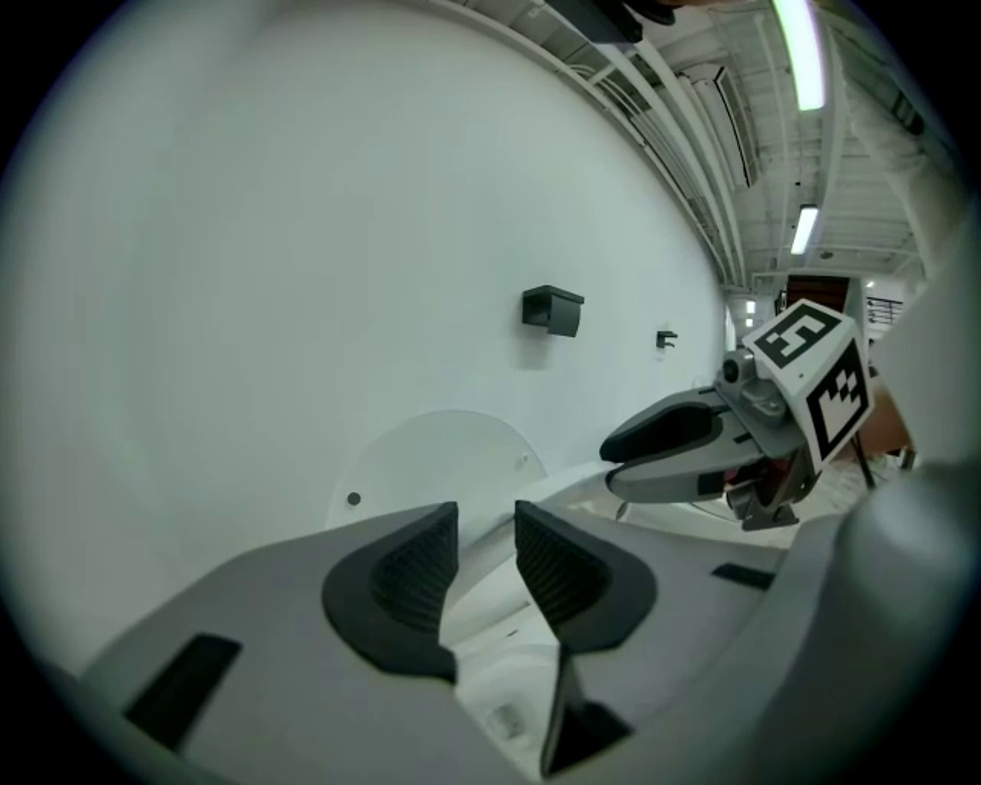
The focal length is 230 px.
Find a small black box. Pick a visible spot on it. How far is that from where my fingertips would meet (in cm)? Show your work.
Where the fingertips would meet: at (503, 497), depth ≈ 11.0 cm
Small black box: at (551, 308), depth ≈ 60.3 cm
Ahead = object depth - fingertip depth = 60.3 - 11.0 = 49.3 cm
Right of the fingertips ≈ 16.4 cm
Down from the fingertips ≈ -27.8 cm
Straight-line distance = √(ahead² + right² + down²) = √(49.3² + 16.4² + (-27.8)²) = 58.9 cm
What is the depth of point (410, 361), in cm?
52.6
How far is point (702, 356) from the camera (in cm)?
207.3
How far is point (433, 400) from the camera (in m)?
0.57
